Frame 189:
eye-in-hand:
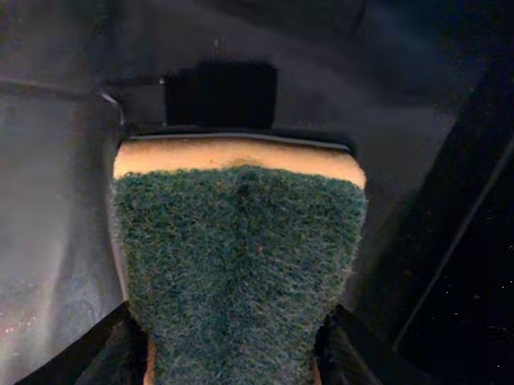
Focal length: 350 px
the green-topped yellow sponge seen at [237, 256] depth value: 8 cm
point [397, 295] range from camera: 12 cm
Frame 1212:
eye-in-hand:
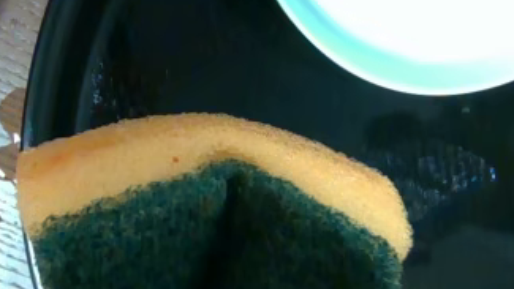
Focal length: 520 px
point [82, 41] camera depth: 17 cm
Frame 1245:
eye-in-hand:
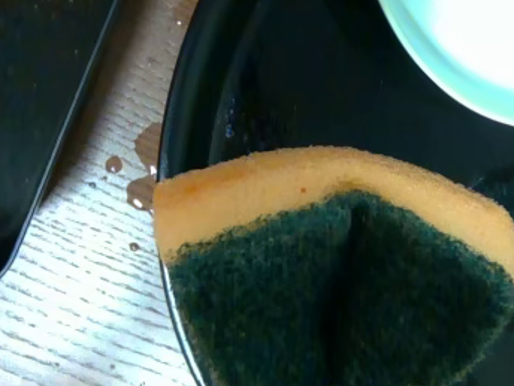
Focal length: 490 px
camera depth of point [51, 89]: 18 cm
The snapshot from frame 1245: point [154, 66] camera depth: 18 cm
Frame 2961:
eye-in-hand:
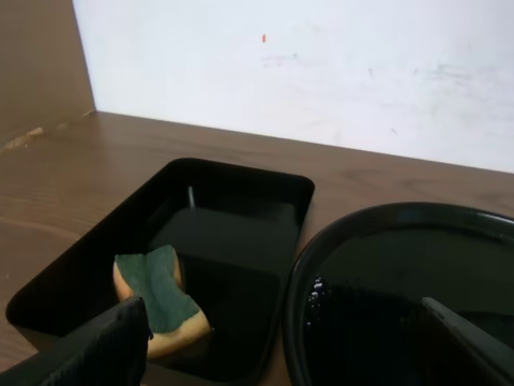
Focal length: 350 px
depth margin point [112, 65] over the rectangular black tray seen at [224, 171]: 21 cm
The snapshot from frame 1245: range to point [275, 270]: 7 cm
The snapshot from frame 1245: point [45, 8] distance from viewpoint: 18 cm
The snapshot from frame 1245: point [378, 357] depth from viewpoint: 7 cm
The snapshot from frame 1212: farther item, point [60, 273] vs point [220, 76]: point [220, 76]
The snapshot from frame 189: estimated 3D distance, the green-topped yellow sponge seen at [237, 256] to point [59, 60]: 7 cm
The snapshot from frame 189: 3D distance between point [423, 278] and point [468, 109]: 5 cm
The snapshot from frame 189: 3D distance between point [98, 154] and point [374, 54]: 8 cm
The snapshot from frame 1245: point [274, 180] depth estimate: 7 cm
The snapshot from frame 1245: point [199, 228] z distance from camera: 7 cm
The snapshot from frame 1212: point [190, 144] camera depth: 7 cm
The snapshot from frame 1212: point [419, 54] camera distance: 20 cm
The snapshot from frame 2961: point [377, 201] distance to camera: 46 cm
